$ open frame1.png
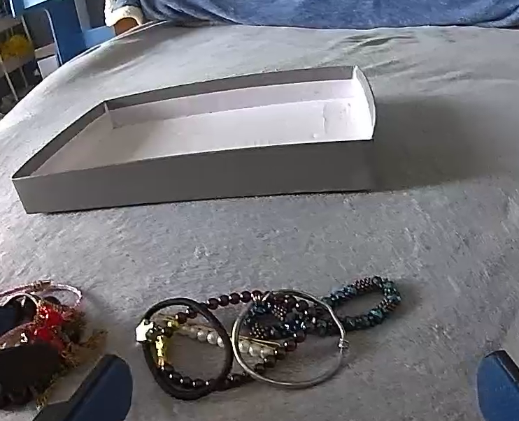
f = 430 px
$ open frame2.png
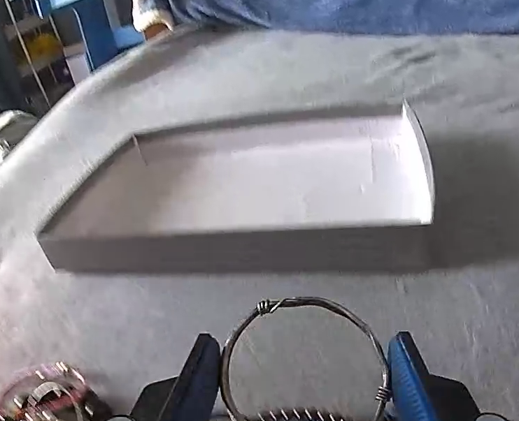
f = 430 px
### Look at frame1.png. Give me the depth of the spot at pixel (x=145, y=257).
259 millimetres.

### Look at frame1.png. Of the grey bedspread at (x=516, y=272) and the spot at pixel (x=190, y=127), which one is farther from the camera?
The spot at pixel (x=190, y=127).

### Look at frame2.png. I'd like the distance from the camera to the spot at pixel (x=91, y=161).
510 millimetres.

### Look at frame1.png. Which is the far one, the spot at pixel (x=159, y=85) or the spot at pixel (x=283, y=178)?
The spot at pixel (x=159, y=85).

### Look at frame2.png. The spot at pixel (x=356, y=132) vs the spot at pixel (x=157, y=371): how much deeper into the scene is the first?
173 millimetres.

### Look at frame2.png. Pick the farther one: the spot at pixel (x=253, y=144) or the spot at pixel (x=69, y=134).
The spot at pixel (x=69, y=134).

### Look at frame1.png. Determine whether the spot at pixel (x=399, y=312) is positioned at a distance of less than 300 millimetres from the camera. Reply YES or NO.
YES.

